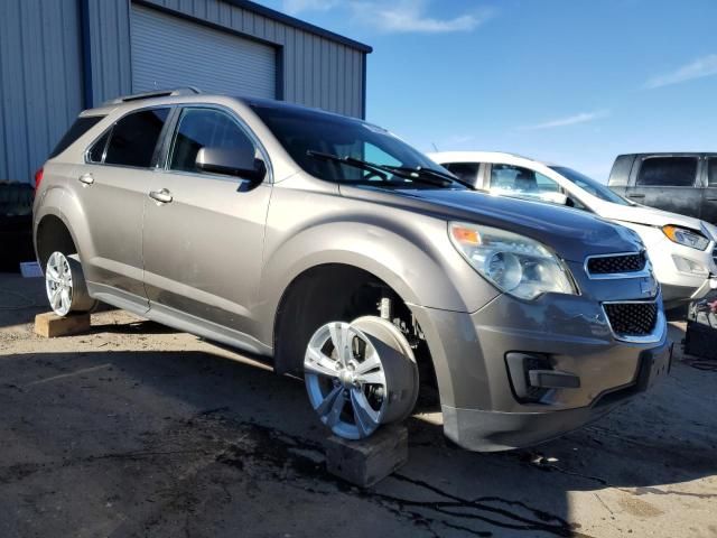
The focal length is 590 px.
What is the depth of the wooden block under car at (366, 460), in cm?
261.3
